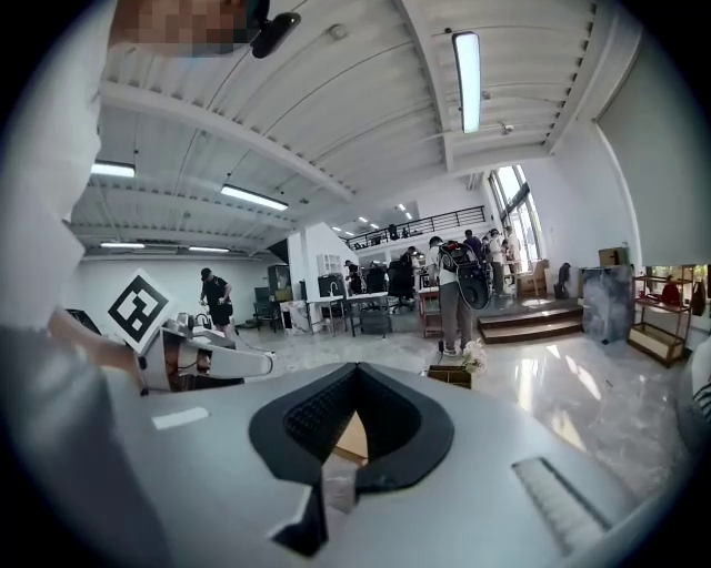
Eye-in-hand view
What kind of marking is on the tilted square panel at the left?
A black-and-white blocky marker pattern
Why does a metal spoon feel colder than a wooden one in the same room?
Metal conducts heat away from your hand faster than wood does.
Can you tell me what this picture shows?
A wide fisheye view past a gripper's black jaws shows a bright, high-ceilinged workspace with several people, desks, chairs and a shiny floor.
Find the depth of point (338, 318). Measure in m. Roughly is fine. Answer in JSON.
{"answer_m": 3.7}
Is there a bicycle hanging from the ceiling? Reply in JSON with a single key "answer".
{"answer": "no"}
